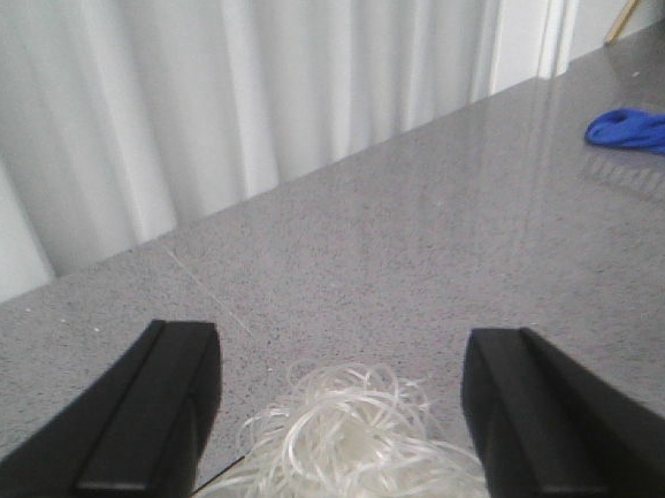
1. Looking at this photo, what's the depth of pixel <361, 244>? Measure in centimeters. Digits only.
57.5
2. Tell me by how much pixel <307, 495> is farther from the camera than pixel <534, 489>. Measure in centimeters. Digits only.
17.2
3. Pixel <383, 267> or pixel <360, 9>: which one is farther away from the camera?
pixel <360, 9>
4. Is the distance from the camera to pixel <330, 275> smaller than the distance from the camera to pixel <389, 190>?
yes
